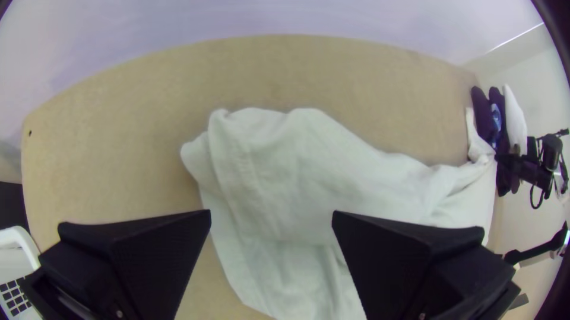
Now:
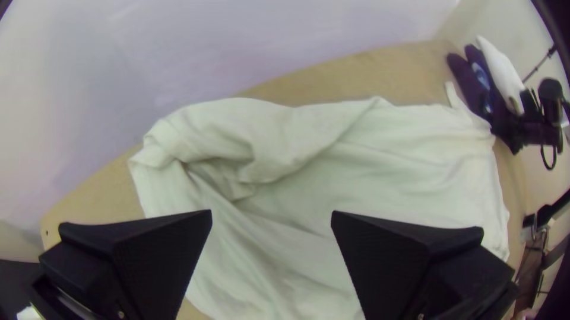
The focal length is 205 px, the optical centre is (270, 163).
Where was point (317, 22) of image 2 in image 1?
[377, 9]
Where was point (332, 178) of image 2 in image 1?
[378, 143]
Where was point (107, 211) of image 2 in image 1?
[124, 109]
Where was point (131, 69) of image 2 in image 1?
out of view
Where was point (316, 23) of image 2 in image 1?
[375, 9]
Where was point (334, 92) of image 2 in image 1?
[388, 71]
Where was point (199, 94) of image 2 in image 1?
[246, 27]
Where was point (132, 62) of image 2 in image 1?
out of view
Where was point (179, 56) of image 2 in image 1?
out of view
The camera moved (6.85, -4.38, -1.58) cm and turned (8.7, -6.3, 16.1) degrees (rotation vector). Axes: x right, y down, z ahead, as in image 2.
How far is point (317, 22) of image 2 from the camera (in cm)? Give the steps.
In image 1: (377, 9)
Lens distortion: too large to triangulate
Estimated depth ~ 33.5 cm
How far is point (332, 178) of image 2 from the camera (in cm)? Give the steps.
In image 1: (378, 143)
Lens distortion: too large to triangulate
Estimated depth ~ 20.8 cm
